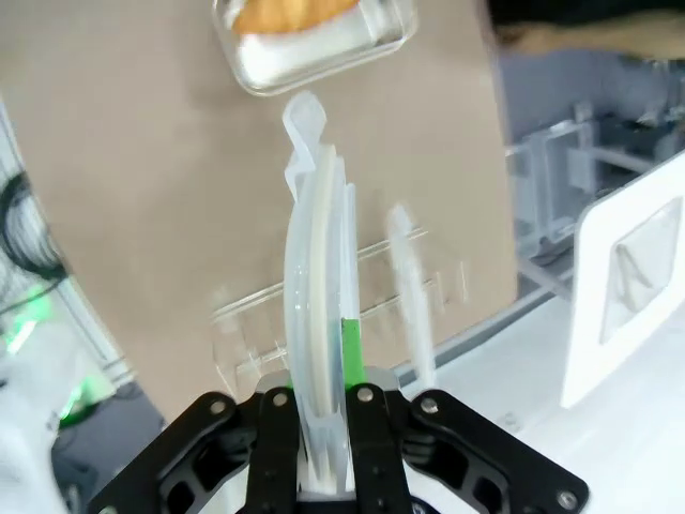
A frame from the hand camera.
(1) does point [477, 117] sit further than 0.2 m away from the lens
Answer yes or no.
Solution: Yes.
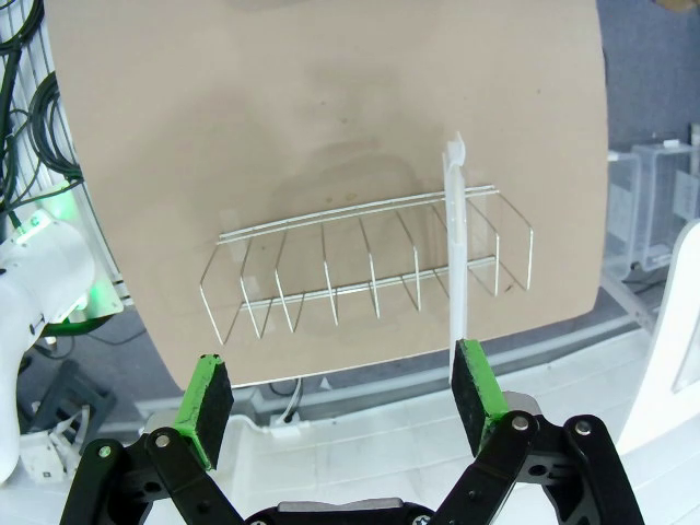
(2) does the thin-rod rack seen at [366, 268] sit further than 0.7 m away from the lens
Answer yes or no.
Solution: No.
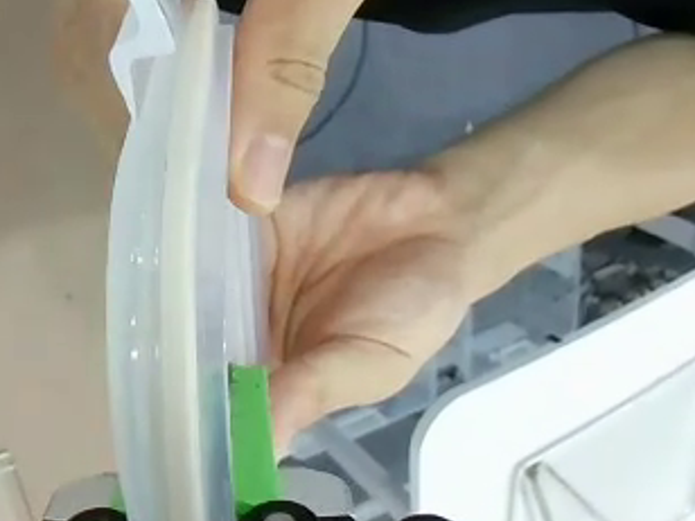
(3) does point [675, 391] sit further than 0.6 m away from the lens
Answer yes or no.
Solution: Yes.
